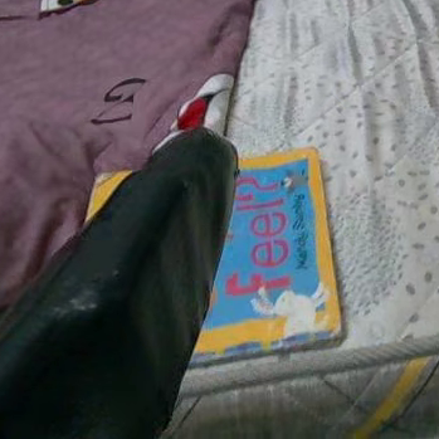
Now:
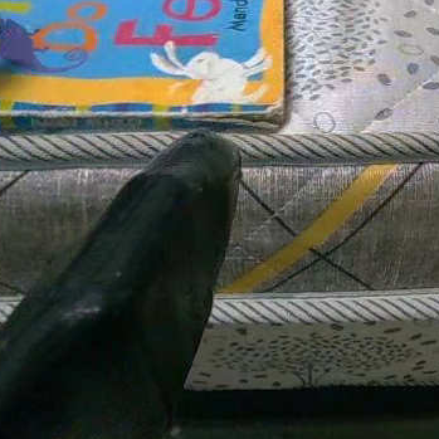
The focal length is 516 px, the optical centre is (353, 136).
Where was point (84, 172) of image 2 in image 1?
[234, 394]
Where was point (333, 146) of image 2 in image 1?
[385, 352]
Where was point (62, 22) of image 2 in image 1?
hidden
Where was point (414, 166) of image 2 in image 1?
out of view
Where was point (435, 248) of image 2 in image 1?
out of view
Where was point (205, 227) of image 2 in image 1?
on the gripper
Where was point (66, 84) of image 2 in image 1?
[210, 332]
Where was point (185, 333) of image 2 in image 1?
on the gripper
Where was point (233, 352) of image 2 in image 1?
out of view
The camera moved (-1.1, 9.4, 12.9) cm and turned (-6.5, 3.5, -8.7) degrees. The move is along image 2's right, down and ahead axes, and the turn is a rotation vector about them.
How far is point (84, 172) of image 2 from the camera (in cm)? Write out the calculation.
In image 1: (234, 394)
Lens distortion: small
With the camera's turn undone = (234, 394) rotated by (6.5, -3.5, 8.7) degrees = (174, 306)
Shift in y = 306 - 172 = 134 px
Pixels from centre = 306 - 136 = 170 px
Depth = (focal length × move down - pixels from centre × move ahead) / shift = (516 × 9.4 - 170 × 12.9) / 134 = (4850.4 - 2193) / 134 = 2657.4 / 134 = 19.8 cm
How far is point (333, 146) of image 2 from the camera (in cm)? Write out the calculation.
In image 1: (385, 352)
Lens distortion: small
With the camera's turn undone = (385, 352) rotated by (6.5, -3.5, 8.7) degrees = (325, 286)
Shift in y = 286 - 146 = 140 px
Pixels from centre = 286 - 136 = 150 px
Depth = (focal length × move down - pixels from centre × move ahead) / shift = (516 × 9.4 - 150 × 12.9) / 140 = (4850.4 - 1935) / 140 = 2915.4 / 140 = 20.8 cm
